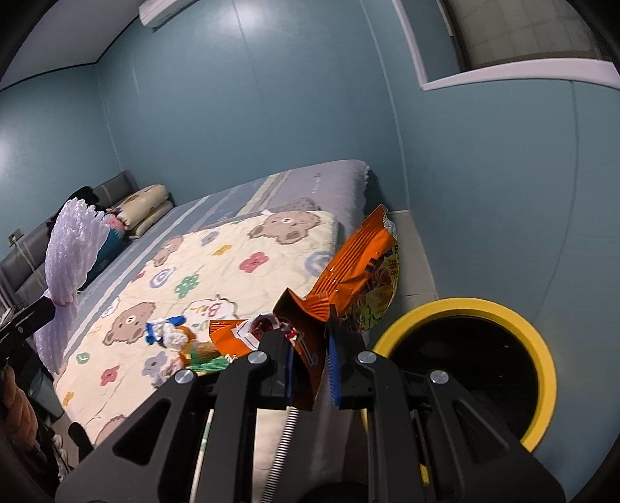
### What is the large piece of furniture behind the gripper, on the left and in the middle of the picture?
A bed

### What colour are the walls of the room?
The walls are blue.

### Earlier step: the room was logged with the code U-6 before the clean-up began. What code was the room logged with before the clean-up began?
The room was logged with the code U-6.

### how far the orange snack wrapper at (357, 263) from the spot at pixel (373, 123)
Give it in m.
Approximately 1.58 m.

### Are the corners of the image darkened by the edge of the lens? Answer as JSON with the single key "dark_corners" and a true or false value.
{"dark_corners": true}

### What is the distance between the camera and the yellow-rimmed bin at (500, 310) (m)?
I'd estimate 0.27 m.

